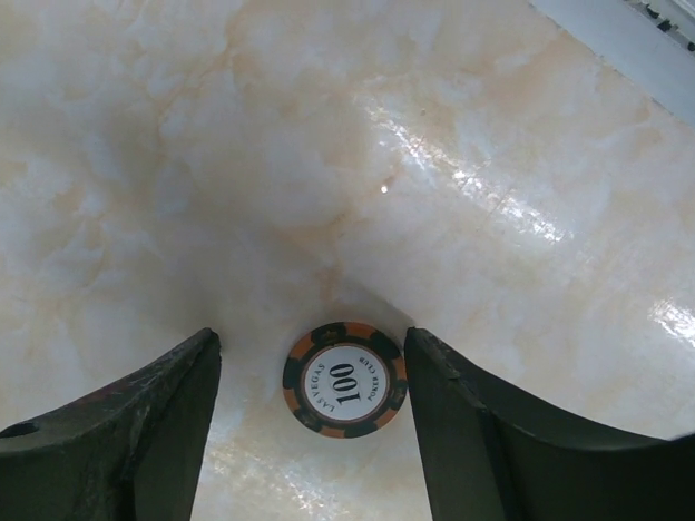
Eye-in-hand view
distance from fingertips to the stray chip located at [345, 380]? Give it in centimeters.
The fingertips are 1.8 cm from the stray chip located at [345, 380].
